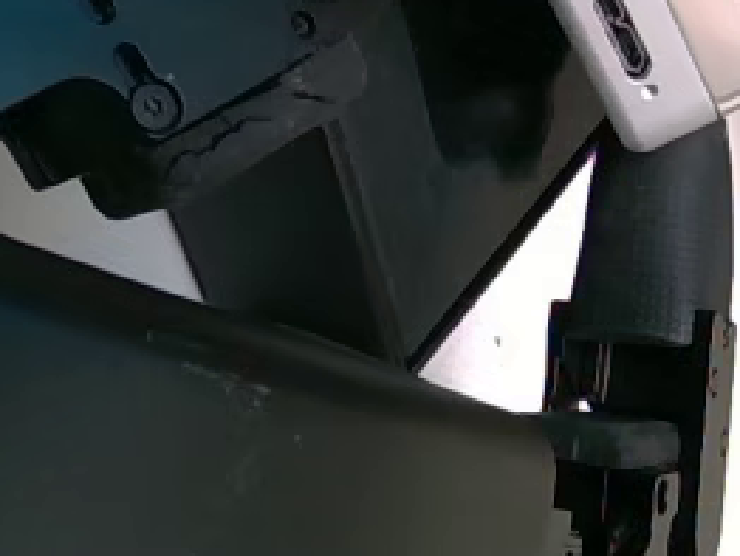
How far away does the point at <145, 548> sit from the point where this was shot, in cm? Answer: 7.0 cm
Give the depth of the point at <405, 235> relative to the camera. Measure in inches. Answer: 6.0 in
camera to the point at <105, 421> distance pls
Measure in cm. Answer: 6.7 cm
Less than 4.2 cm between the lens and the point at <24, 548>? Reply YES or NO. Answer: NO
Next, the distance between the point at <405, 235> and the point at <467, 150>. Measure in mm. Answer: 17 mm
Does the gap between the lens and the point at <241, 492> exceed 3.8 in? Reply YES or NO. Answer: NO
